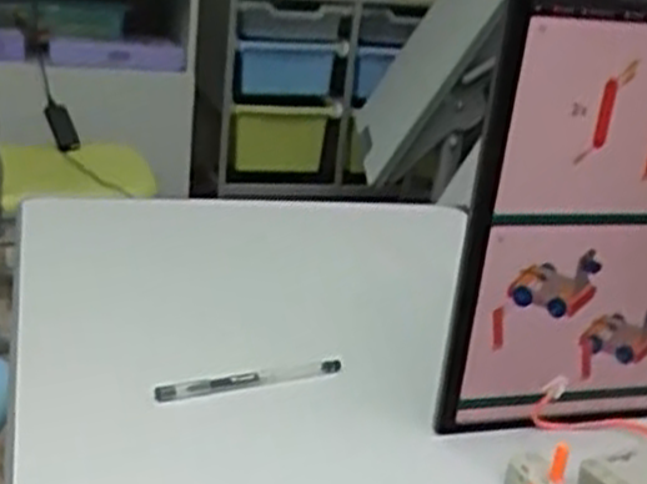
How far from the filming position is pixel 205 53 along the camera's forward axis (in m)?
1.79

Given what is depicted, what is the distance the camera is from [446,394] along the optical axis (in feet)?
2.05

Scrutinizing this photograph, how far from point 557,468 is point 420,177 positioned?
135.0 cm

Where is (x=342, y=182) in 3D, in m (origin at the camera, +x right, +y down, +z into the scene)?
(0.044, -0.135, 2.246)

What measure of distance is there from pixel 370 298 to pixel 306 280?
87 millimetres

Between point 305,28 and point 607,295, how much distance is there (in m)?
1.30

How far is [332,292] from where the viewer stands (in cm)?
120.4

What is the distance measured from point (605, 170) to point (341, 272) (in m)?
0.62

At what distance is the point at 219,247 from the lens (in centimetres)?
111.1

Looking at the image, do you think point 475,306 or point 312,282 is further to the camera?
point 312,282

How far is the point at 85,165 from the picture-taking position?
2069mm

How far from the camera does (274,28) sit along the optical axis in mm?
1820

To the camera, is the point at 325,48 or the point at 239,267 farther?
the point at 325,48

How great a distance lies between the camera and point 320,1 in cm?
178.1

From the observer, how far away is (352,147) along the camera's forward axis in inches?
84.05

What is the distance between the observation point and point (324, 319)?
1.24m

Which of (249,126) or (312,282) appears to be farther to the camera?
(249,126)

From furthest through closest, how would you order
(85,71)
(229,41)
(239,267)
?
1. (85,71)
2. (229,41)
3. (239,267)

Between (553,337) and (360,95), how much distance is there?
1.47 metres

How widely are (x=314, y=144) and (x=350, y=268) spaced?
108.3 cm

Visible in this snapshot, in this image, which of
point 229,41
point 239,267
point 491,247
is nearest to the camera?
point 491,247

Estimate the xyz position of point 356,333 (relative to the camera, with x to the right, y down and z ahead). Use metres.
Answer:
(0.043, 0.119, 1.264)

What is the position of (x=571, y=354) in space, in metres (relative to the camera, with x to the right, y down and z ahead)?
(0.159, 0.073, 0.630)
